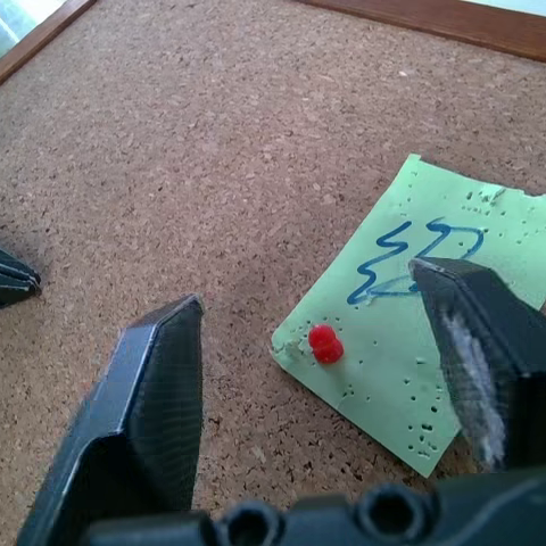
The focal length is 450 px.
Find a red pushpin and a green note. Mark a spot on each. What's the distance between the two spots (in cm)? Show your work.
Red pushpin: at (324, 344), depth ≈ 11.4 cm
Green note: at (391, 342), depth ≈ 11.7 cm
Offset in the image plane ≈ 1.8 cm
Depth offset = 11.7 - 11.4 = 0.3 cm
Straight-line distance = √(offset in the image plane² + depth offset²) = √(1.8² + 0.3²) = 1.8 cm
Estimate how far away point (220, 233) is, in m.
0.149
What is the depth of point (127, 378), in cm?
6.9
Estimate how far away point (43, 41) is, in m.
0.243
